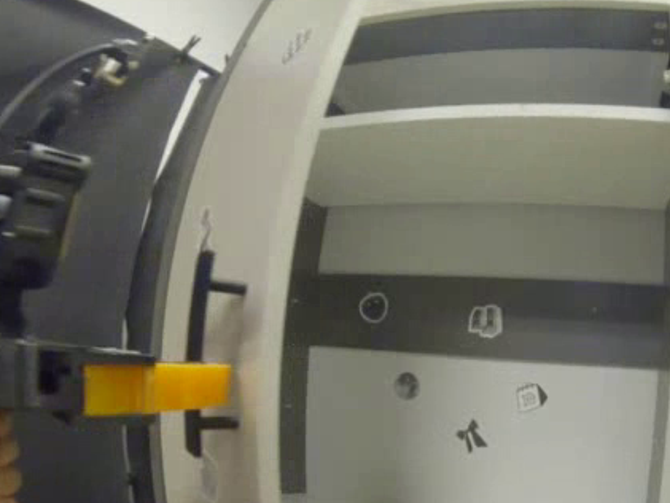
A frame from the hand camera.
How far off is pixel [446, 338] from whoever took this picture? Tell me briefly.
The picture puts pixel [446, 338] at a depth of 65.0cm.
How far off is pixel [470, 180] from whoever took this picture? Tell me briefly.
The picture puts pixel [470, 180] at a depth of 57.4cm.
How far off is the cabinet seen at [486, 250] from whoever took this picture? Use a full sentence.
The picture puts the cabinet seen at [486, 250] at a depth of 65.4cm.
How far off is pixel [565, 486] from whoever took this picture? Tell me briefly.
The picture puts pixel [565, 486] at a depth of 51.4cm.
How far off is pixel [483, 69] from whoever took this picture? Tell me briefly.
The picture puts pixel [483, 69] at a depth of 56.0cm.
